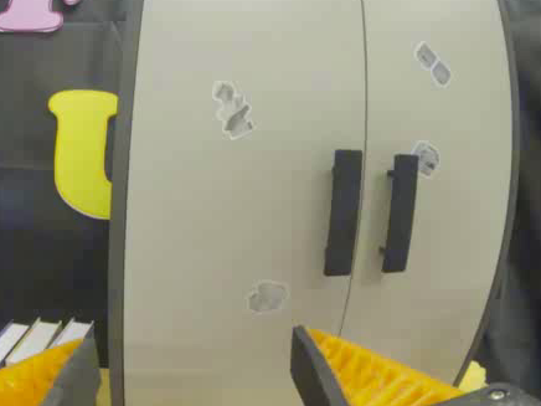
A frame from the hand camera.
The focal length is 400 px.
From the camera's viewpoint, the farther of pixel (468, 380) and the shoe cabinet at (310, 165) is pixel (468, 380).
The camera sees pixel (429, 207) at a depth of 477 mm.
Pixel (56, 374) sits 113 mm from the camera.
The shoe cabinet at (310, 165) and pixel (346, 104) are 88 mm apart.
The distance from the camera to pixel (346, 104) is 425 mm.
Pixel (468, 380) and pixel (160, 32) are 919 mm apart.
